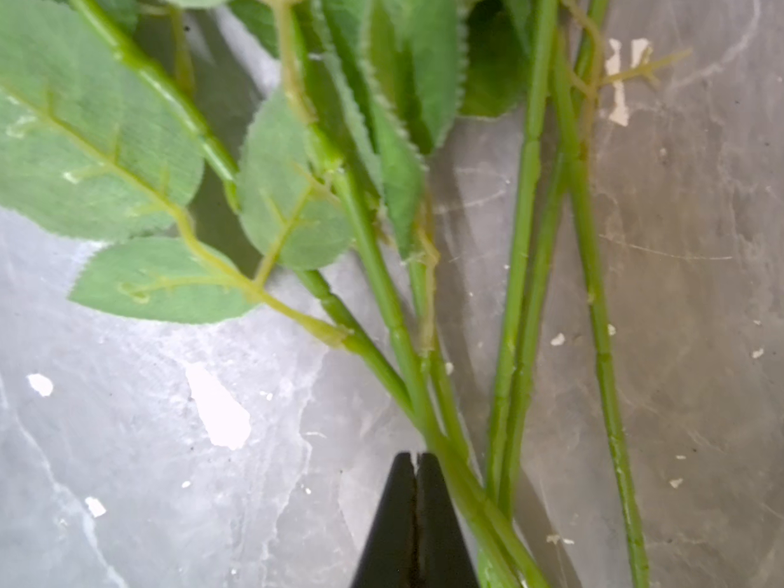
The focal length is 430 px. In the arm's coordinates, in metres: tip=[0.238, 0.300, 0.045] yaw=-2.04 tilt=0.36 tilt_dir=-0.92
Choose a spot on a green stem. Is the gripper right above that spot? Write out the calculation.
Green stem: pixel (519, 269)
Where the gripper would land: (393, 404)
Error right in the picture ≈ 0.037 m
Error up in the picture ≈ 0.035 m
Picture right, in the arm's axes = (cos(yaw), sin(yaw)) = (cos(-2.04), sin(-2.04)) = (-0.452, -0.892)
Picture up, in the arm's axes = (-sin(yaw), cos(yaw)) = (0.892, -0.452)
Move = error right * picture right + error up * picture up = 0.037 * (-0.452, -0.892) + 0.035 * (0.892, -0.452) = (0.014, -0.049) m
Target = tip + move = (0.238, 0.300) + (0.014, -0.049) = (0.252, 0.251) m
Distance to move = sqrt(0.014^2 + (-0.049)^2) = 0.051 m
Lined up (within 0.02 m)? 0.051 >= 0.02, so no
